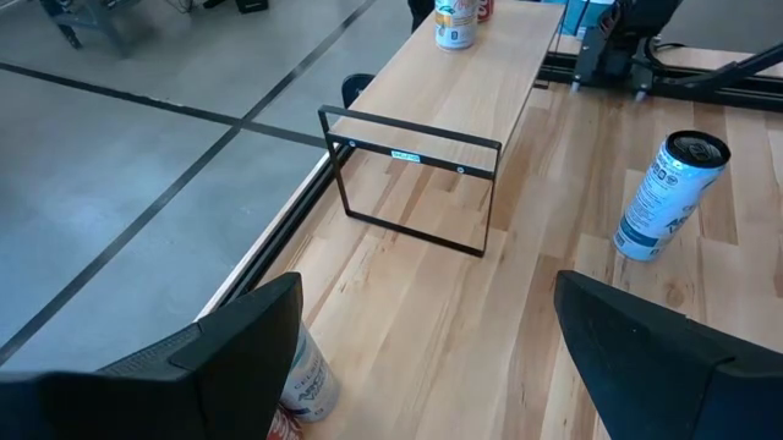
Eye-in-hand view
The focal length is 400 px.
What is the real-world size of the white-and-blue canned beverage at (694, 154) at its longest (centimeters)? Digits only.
15.8

